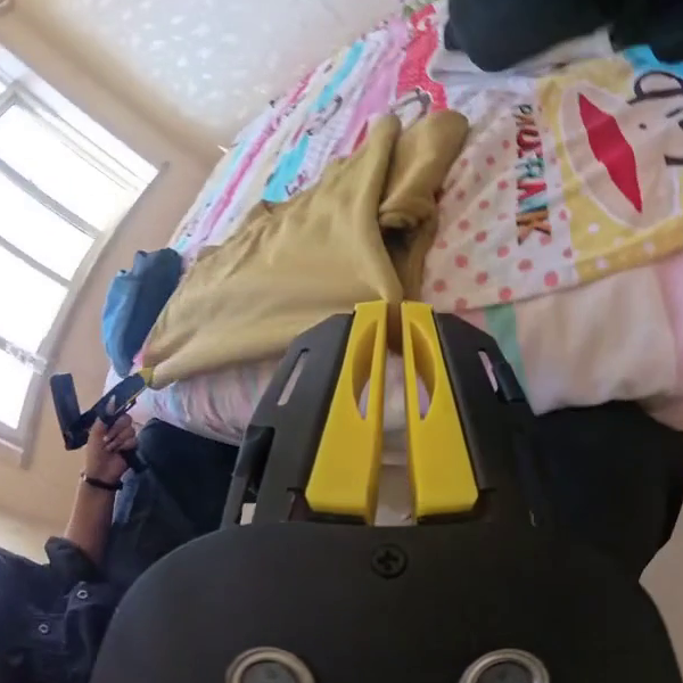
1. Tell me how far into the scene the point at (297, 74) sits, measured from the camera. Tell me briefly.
Along the camera's viewing axis, the point at (297, 74) is 140.1 centimeters out.
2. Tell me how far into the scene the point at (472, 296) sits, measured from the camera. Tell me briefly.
Along the camera's viewing axis, the point at (472, 296) is 19.5 centimeters out.
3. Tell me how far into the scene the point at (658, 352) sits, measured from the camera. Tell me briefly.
Along the camera's viewing axis, the point at (658, 352) is 11.9 centimeters out.
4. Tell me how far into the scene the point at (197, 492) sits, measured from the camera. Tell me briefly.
Along the camera's viewing axis, the point at (197, 492) is 55.8 centimeters out.
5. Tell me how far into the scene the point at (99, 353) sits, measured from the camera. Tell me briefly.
Along the camera's viewing axis, the point at (99, 353) is 149.9 centimeters out.
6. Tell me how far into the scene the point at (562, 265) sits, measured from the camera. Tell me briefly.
Along the camera's viewing axis, the point at (562, 265) is 15.6 centimeters out.
